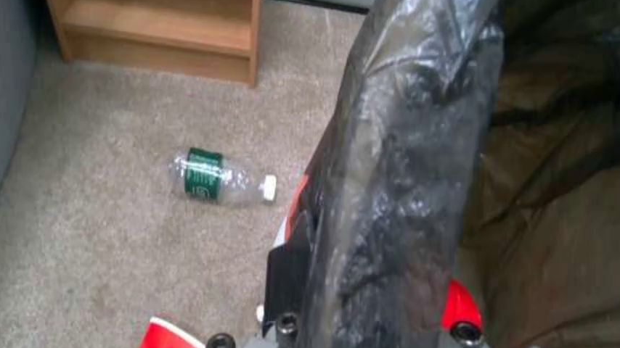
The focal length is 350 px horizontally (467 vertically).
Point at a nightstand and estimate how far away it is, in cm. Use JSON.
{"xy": [159, 27], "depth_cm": 69.9}
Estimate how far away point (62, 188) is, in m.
0.568
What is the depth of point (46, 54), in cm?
68.7
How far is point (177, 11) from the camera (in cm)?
73.2
